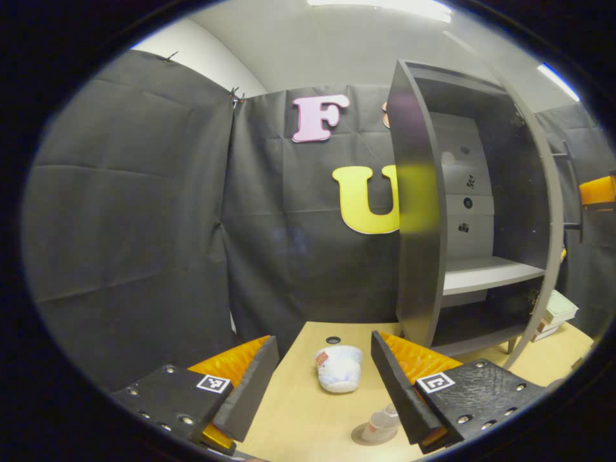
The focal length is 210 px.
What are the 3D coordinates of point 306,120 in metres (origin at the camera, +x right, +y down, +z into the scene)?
(-0.020, -0.662, 0.936)

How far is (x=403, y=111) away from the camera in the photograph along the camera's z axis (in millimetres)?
453

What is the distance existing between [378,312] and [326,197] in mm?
645

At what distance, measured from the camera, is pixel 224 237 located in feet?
3.094

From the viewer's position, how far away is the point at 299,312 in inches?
36.36

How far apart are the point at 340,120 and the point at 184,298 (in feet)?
3.846

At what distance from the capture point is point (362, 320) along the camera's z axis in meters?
0.865

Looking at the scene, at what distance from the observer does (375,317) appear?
2.791 ft

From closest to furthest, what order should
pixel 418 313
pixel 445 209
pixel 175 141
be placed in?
pixel 445 209 → pixel 418 313 → pixel 175 141

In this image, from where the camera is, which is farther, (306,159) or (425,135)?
(306,159)

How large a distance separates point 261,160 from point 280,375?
104.1cm

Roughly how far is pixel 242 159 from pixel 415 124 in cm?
83.2

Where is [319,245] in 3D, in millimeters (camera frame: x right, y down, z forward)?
(50, 70, 873)

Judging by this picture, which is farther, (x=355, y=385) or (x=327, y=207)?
(x=327, y=207)

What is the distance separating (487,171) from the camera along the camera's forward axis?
0.535 metres

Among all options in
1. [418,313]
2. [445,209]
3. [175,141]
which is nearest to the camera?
[445,209]

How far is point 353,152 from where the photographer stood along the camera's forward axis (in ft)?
2.847

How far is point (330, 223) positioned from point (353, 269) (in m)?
0.247

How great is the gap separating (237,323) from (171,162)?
944 mm

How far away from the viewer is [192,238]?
2.527 feet

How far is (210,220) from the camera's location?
882 mm

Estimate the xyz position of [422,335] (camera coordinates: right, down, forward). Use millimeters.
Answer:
(277, 297, 385)

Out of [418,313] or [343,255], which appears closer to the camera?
[418,313]
